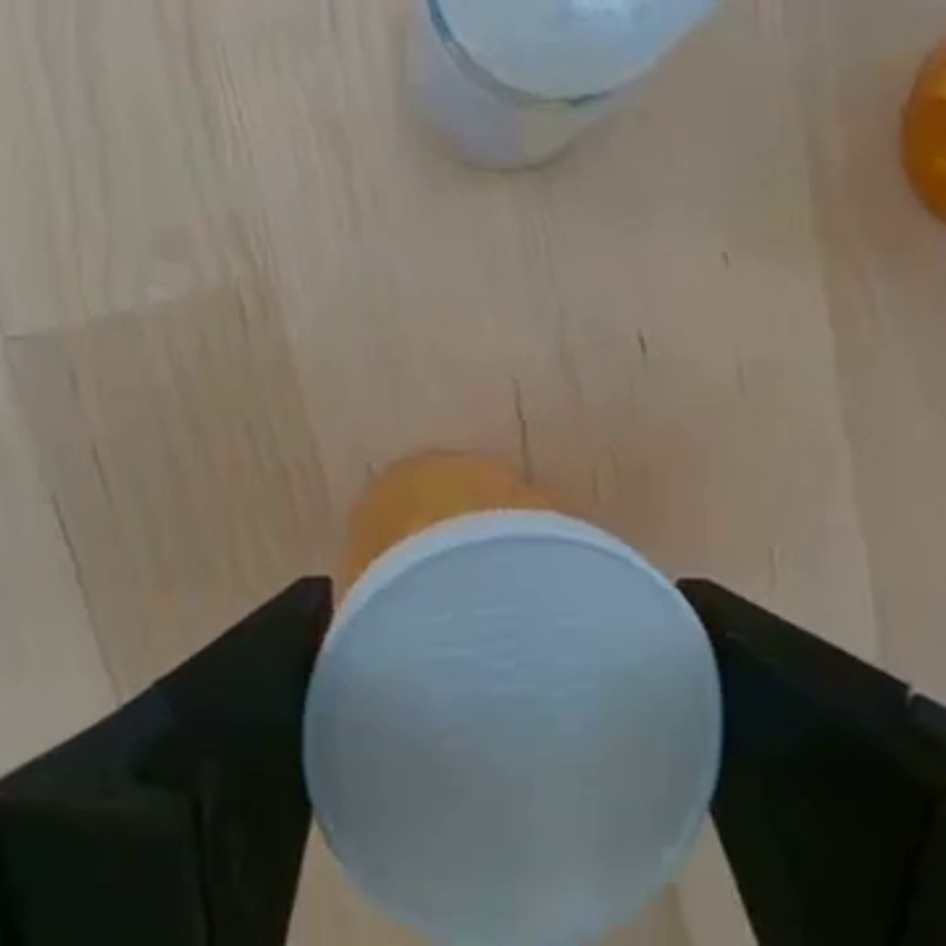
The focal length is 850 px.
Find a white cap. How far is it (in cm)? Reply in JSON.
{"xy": [516, 713], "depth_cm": 8.2}
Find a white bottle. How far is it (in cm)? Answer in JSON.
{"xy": [526, 64], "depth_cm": 9.4}
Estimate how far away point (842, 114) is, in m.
0.145
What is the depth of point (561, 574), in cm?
8.3
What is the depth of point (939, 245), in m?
0.150
